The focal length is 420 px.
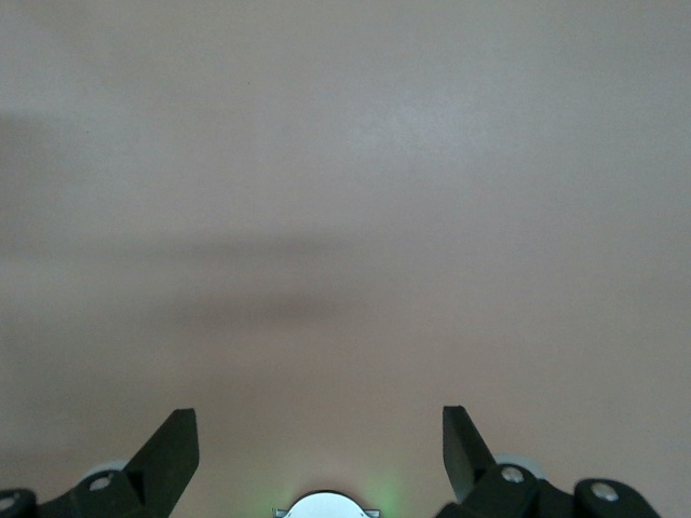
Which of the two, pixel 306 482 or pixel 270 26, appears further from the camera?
pixel 306 482

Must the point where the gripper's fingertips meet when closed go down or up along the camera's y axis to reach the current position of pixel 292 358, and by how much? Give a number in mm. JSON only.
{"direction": "down", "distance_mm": 100}

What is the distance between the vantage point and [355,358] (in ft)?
2.230

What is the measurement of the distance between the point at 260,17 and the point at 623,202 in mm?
589

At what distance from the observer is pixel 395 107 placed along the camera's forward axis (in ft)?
1.951

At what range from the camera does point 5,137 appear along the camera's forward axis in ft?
1.997

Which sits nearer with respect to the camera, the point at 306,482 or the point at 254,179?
the point at 254,179

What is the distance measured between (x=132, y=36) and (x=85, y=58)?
0.075 metres

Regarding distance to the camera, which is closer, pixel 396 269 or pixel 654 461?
pixel 396 269

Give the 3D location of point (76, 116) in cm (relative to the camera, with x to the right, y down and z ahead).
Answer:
(-39.6, -21.1, 60.1)

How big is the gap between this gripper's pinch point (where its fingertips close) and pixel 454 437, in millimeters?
54

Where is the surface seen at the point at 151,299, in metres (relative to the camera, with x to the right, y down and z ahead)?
(-0.312, 0.062, 0.660)

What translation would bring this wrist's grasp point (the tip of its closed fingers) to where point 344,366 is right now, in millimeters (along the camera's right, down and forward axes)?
(5, 113, 519)

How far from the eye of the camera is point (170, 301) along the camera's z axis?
66.0cm

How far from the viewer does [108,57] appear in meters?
0.584

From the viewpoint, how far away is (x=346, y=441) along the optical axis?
2.340 ft

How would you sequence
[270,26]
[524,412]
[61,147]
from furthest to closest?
[524,412]
[61,147]
[270,26]

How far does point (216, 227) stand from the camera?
63.5 cm

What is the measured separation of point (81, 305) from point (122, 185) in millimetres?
210

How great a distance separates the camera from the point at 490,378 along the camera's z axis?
2.246ft

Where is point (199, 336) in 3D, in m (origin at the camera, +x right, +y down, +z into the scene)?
(-0.240, 0.122, 0.672)

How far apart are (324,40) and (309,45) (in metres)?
0.022

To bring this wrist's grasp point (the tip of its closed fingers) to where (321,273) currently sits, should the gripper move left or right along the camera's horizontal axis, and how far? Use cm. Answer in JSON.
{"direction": "left", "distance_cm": 3.1}

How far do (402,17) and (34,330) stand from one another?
742mm

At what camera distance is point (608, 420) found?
698mm

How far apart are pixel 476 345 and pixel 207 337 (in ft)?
1.424

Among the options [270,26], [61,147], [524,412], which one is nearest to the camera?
[270,26]
